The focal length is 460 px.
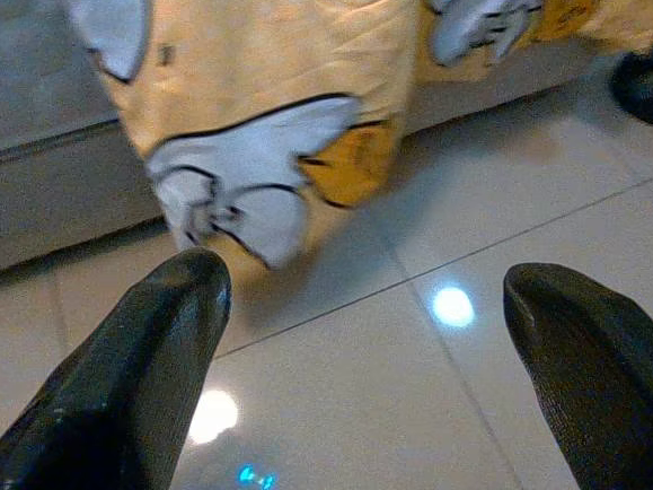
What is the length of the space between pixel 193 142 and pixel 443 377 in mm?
512

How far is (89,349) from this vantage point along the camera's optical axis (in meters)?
0.066

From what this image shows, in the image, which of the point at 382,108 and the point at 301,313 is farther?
the point at 301,313

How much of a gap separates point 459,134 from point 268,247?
20.74 inches

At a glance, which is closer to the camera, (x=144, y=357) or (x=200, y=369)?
(x=144, y=357)

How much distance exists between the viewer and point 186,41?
16.34 inches

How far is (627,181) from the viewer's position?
2.902 feet

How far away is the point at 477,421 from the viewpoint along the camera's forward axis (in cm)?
68.7

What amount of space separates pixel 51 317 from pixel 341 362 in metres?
0.469

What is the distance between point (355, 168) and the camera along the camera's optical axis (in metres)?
0.546

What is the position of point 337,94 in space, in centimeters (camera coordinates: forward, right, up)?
(47.7, 1.2, 15.9)

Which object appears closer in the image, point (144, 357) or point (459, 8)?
point (144, 357)

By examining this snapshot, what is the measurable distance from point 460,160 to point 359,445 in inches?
21.50

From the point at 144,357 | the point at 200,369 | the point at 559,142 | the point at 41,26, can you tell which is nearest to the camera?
the point at 144,357

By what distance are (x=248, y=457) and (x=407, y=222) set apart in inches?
18.22

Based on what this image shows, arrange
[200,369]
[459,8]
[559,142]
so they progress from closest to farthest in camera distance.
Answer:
[200,369] < [459,8] < [559,142]

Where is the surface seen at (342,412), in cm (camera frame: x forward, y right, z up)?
(68.4, 2.4, -25.0)

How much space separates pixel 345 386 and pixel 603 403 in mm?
659

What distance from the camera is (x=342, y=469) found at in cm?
65.3

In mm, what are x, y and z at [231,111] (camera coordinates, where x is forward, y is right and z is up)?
(451, -94, 133)

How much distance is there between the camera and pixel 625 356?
6.5cm

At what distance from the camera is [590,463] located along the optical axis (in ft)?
0.246

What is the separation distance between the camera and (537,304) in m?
0.088
